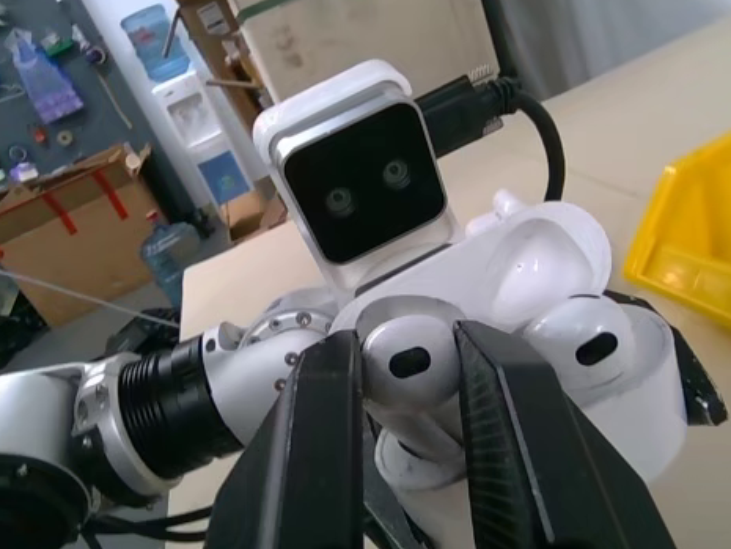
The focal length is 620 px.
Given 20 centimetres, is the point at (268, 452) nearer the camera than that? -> Yes
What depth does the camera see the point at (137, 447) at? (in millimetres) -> Roughly 252 millimetres
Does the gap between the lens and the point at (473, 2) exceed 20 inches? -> Yes
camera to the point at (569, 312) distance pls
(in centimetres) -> Roughly 12.8 centimetres
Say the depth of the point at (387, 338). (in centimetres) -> Roughly 9.7 centimetres
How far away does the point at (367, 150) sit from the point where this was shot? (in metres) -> Roughly 0.171 metres
